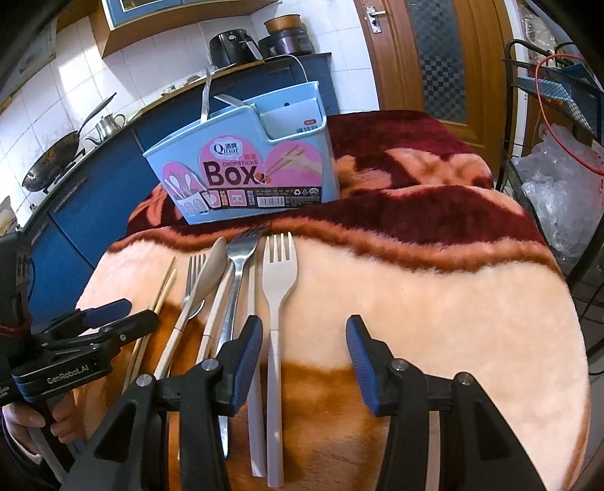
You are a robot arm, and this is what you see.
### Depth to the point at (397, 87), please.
Estimated at 93.4 cm.

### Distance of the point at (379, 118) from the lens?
Estimated at 34.5 cm.

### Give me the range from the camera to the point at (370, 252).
It's 15.4 cm away.

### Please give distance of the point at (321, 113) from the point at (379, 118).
It's about 24.3 cm.

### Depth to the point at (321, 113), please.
The camera is 17.8 cm from the point at (321, 113).

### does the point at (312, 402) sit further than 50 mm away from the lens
yes

